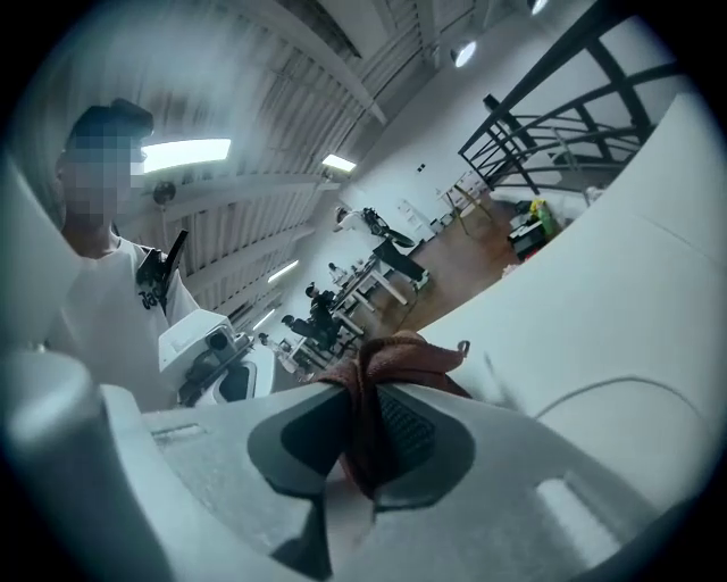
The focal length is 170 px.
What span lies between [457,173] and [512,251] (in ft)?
10.233

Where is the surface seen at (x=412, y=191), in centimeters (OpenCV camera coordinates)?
(117.7, -244.8, 374.3)

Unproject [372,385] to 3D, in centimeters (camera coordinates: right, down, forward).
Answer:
(0.5, 5.8, 9.9)

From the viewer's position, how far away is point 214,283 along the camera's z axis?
8.445ft

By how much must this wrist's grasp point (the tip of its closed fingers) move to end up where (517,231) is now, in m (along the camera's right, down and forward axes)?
(1.439, -0.624, 1.136)

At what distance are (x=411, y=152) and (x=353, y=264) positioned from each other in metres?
3.193

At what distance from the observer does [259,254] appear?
11.077ft

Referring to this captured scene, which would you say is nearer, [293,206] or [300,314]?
[293,206]

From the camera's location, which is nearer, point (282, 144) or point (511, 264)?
point (511, 264)

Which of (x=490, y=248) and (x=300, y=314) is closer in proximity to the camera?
(x=490, y=248)

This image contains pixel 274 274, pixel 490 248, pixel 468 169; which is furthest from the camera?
pixel 274 274

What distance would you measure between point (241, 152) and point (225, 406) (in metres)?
2.754

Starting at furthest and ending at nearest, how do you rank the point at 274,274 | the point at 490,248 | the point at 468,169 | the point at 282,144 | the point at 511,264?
the point at 274,274, the point at 468,169, the point at 282,144, the point at 490,248, the point at 511,264

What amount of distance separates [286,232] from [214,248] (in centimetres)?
205.5

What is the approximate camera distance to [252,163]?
1.807 meters

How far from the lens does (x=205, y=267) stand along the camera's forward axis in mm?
2438

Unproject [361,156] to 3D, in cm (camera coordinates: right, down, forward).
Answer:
(-6.5, -331.9, 355.0)

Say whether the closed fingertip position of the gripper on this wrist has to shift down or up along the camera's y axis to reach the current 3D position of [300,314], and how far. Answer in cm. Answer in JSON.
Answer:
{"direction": "down", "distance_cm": 53.5}

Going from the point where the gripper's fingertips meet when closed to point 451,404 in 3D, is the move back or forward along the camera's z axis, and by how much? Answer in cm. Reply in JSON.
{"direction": "back", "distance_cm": 3.7}

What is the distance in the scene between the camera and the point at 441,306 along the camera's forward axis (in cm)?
171.6

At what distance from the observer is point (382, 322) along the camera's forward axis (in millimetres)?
2714

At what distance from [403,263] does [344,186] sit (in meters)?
3.118

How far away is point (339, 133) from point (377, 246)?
2644 millimetres

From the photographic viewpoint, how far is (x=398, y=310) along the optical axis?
2.541m

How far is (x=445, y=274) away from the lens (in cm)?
210.9

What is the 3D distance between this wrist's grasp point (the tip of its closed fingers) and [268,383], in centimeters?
7.0

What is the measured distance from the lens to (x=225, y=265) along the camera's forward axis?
2747 millimetres
